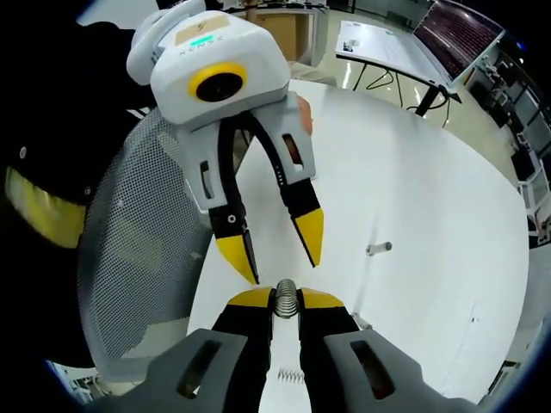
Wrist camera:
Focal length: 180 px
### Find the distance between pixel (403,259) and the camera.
Approximately 242 mm

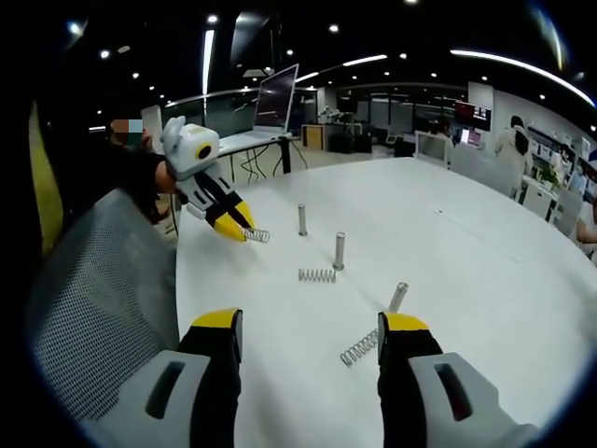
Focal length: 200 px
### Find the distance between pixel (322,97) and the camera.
Approximately 4868 mm

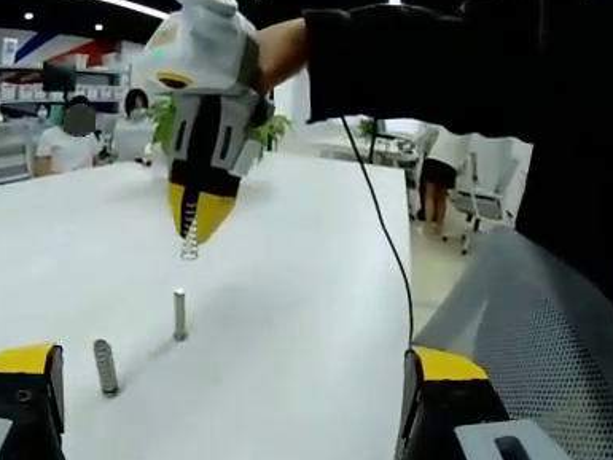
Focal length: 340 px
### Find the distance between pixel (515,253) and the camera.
Approximately 289 mm

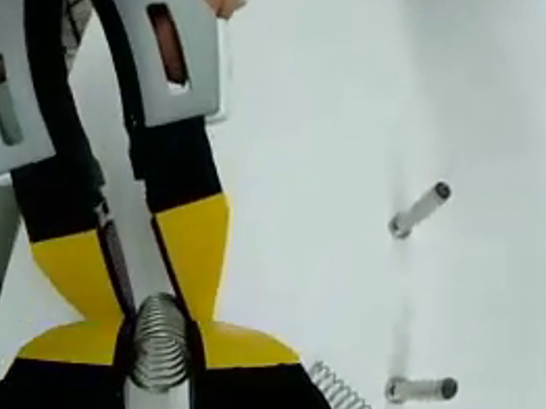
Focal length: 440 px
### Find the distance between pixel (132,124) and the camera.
Approximately 120 mm

